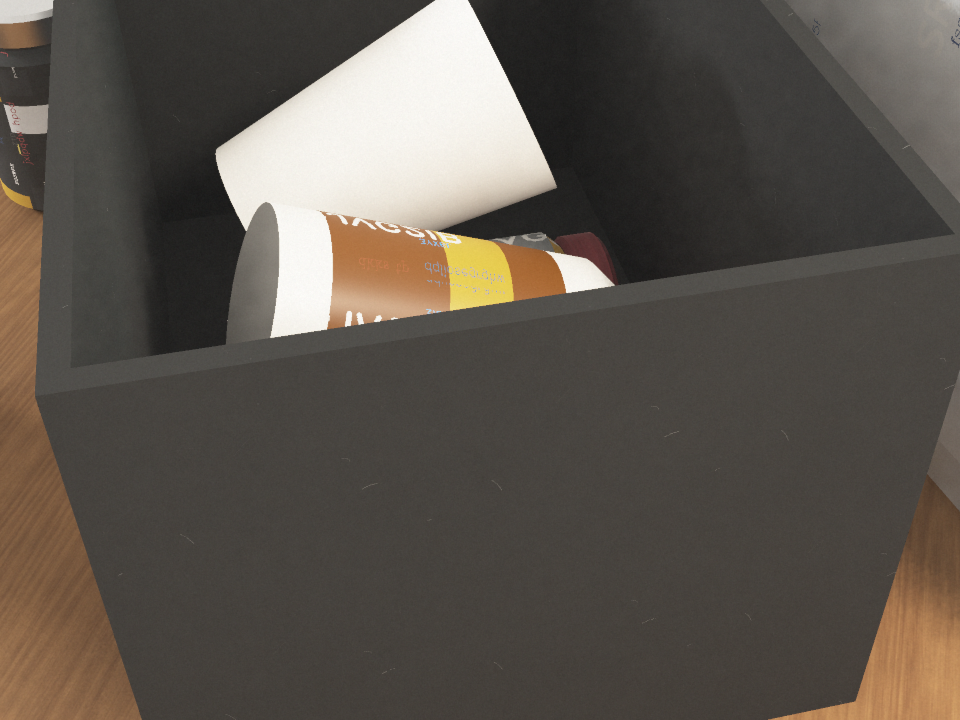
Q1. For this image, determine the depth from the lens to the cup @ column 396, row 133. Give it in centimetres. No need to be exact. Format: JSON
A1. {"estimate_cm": 40}

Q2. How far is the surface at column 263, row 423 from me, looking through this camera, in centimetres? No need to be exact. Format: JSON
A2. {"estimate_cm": 27}

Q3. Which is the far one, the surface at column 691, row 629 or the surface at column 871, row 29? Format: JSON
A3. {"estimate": "surface at column 871, row 29"}

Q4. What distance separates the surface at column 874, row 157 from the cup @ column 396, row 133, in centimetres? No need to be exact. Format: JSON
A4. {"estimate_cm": 15}

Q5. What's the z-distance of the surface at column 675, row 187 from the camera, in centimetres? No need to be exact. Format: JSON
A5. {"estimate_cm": 46}

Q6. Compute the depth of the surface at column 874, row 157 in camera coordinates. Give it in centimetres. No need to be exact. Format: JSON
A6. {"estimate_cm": 31}

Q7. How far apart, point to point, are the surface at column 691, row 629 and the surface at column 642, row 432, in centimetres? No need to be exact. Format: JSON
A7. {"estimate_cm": 8}

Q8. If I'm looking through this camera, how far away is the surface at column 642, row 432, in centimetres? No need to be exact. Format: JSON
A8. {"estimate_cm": 29}

